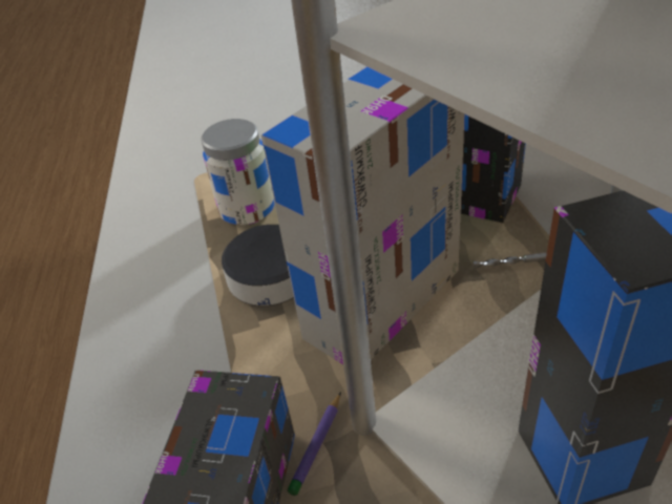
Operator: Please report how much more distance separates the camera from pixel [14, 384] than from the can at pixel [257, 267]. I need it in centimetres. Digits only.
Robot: 79.7
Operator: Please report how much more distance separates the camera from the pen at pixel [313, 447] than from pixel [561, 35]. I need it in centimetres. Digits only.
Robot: 21.6
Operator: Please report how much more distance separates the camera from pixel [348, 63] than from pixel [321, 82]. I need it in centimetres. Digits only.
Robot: 66.0
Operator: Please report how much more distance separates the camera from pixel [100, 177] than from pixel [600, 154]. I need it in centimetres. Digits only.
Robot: 175.2
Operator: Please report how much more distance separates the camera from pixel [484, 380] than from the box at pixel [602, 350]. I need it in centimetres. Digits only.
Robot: 19.0
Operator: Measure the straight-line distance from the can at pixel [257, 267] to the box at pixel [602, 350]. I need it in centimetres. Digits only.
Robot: 34.1
